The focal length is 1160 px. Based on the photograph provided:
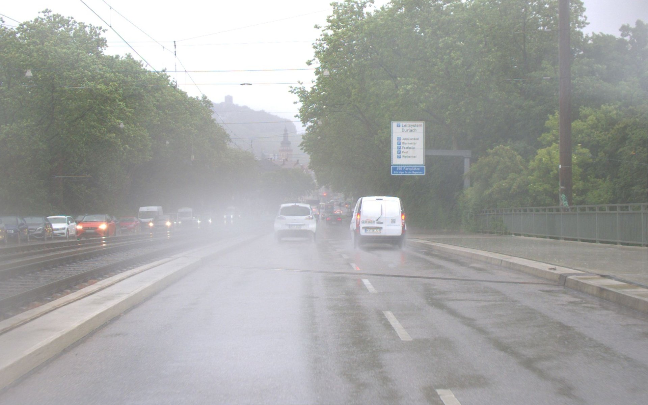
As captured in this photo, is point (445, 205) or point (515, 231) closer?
point (515, 231)

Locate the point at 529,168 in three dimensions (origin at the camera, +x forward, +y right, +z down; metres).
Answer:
(53.52, 9.61, -1.39)

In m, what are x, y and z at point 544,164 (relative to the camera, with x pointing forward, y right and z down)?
(53.52, 10.29, -1.55)

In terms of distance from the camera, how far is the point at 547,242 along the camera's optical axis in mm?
44613

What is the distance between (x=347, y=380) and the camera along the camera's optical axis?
921cm

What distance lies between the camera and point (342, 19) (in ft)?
232

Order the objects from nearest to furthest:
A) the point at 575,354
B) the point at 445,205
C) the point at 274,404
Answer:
1. the point at 274,404
2. the point at 575,354
3. the point at 445,205

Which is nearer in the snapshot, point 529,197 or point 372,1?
point 529,197

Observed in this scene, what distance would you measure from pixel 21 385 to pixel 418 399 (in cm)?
303

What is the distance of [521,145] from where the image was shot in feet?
194

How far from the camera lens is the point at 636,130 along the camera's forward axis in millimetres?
52675

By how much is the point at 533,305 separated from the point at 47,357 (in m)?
7.92

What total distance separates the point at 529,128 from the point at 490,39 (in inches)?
219

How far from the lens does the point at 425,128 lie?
66346 mm

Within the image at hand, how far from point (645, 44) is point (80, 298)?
57799mm

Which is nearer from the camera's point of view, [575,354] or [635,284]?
[575,354]

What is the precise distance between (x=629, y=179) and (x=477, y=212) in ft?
46.3

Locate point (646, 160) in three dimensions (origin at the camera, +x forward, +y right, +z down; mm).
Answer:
(47742, 13422, -1575)

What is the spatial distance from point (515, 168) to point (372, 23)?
19.6 metres

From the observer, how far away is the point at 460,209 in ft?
226

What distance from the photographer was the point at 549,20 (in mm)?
67301

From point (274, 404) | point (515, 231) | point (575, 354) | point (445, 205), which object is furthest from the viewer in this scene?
point (445, 205)

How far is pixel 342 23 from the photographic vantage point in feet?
231
